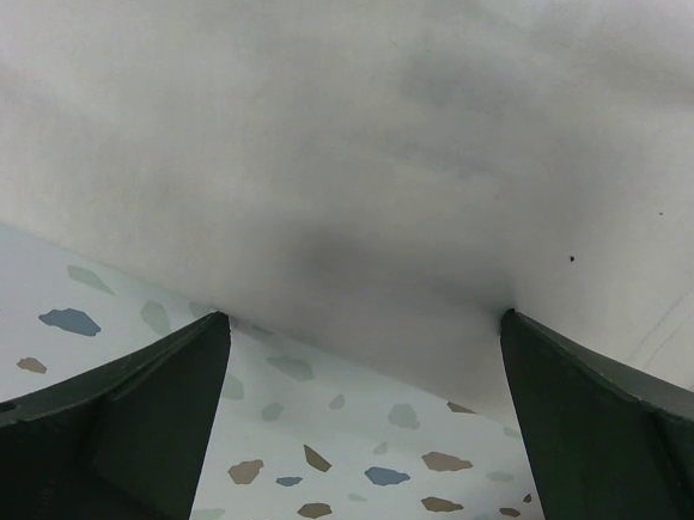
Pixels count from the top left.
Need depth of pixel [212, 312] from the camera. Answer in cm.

Depth: 14.6 cm.

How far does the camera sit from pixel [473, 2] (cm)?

About 10.4 cm.

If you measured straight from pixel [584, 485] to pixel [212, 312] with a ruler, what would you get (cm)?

Approximately 10.9 cm.

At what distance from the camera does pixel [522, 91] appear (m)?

Roughly 0.113 m.

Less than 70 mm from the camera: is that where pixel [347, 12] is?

nope

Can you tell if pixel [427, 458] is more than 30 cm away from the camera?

nope

